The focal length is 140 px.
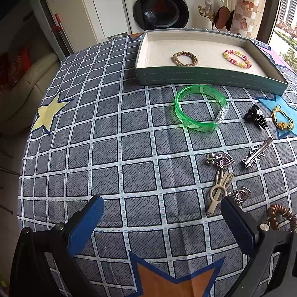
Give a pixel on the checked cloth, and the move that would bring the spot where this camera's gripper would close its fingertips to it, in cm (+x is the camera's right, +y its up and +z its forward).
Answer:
(115, 160), offset (-5.4, 2.8, 4.2)

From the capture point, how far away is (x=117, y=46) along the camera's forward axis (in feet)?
1.03

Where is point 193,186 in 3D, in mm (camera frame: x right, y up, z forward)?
(48, -41, 142)

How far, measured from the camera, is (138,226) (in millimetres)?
133

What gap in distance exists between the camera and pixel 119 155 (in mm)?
172

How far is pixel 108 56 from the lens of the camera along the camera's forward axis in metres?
0.30

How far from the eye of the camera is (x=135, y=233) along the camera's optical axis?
0.425ft

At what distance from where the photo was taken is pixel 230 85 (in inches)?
7.55

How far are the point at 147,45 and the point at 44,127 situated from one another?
11.74 inches

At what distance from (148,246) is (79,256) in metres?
0.10

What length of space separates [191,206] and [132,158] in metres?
0.09

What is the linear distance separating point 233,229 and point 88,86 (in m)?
0.31

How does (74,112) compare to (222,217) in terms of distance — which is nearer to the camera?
(222,217)

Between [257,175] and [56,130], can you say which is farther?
[56,130]

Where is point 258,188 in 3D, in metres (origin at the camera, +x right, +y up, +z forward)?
(0.130, -0.046, 0.124)

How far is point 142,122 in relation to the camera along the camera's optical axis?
0.18 meters

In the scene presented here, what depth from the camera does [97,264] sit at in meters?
0.12

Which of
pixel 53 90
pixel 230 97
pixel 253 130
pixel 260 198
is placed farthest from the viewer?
pixel 53 90
